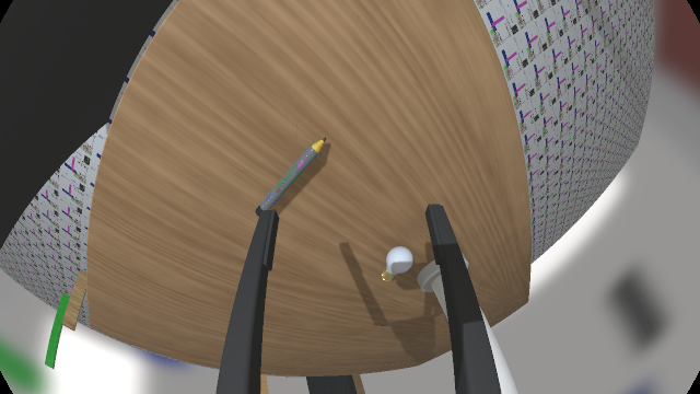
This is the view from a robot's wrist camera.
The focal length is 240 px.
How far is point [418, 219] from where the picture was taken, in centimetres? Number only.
27.3
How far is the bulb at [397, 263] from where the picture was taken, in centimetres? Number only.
27.2
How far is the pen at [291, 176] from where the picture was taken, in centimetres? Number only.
18.4
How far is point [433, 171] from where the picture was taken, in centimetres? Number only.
23.1
